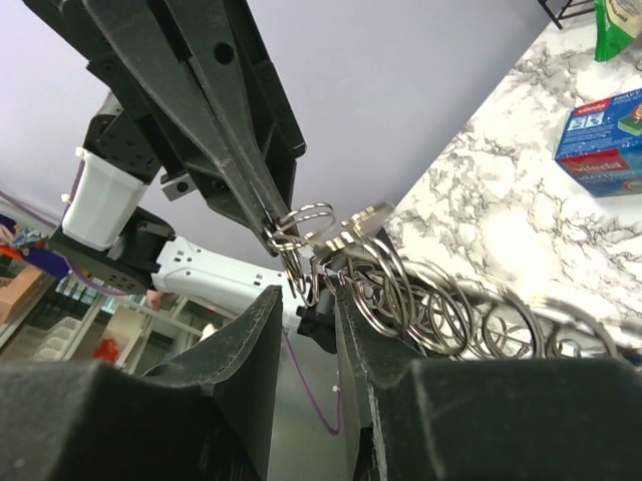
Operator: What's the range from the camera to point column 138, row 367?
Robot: I'd say 265 cm.
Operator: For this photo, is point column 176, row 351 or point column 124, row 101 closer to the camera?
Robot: Looks like point column 124, row 101.
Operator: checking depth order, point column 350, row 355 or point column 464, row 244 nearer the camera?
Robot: Going with point column 350, row 355.
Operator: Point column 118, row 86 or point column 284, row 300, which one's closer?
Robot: Pretty sure it's point column 118, row 86.
